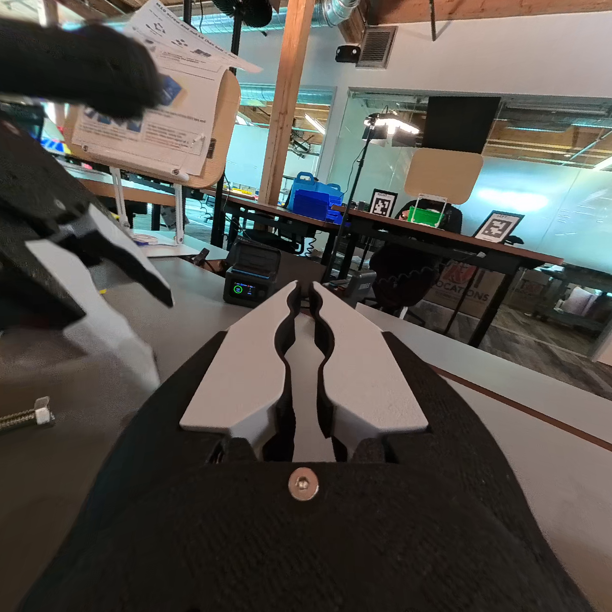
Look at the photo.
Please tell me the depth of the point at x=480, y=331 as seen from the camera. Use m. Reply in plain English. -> The image puts the point at x=480, y=331 at a depth of 1.698 m.
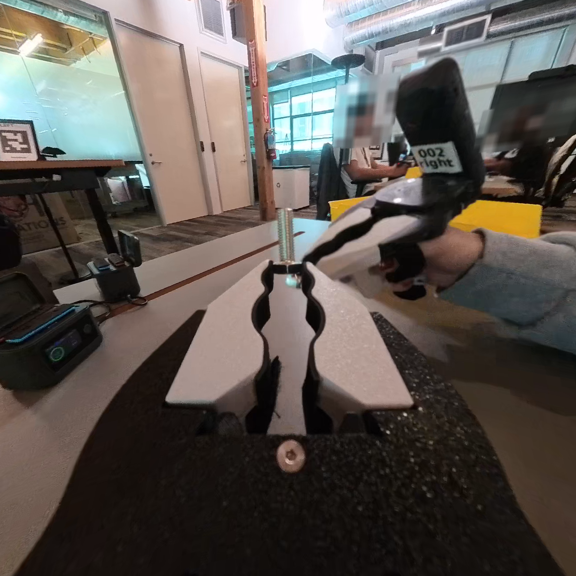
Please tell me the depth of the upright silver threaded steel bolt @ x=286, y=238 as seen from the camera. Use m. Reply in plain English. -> The image puts the upright silver threaded steel bolt @ x=286, y=238 at a depth of 0.134 m.
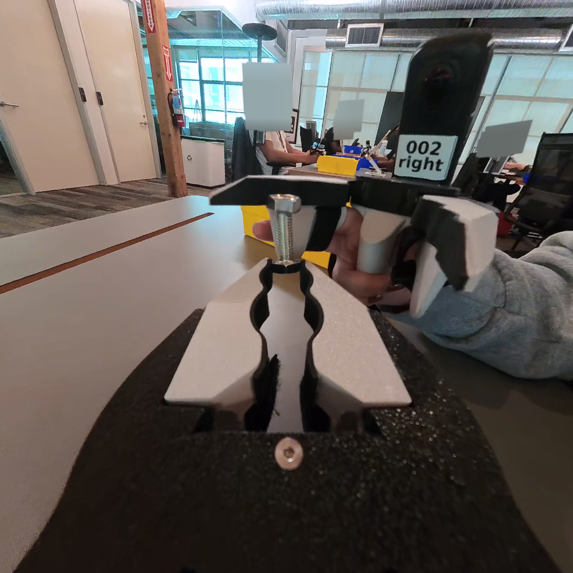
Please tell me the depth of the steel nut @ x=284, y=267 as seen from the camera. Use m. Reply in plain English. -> The image puts the steel nut @ x=284, y=267 at a depth of 0.136 m.
